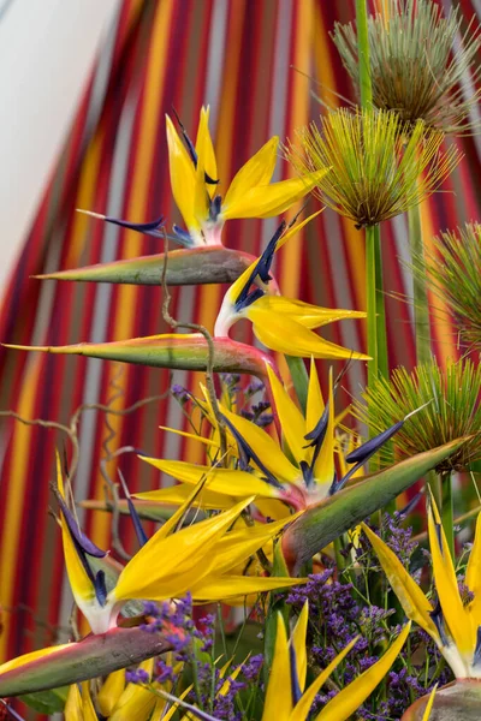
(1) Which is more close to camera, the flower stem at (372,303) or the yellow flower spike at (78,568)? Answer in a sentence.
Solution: The yellow flower spike is in front.
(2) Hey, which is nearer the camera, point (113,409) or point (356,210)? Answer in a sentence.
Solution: Point (356,210) is nearer the lens.
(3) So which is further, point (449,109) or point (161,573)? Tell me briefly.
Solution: Looks like point (449,109).
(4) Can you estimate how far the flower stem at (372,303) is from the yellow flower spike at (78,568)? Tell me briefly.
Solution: Somewhere around 0.338 m.
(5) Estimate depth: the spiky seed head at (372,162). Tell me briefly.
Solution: 1.050 m.
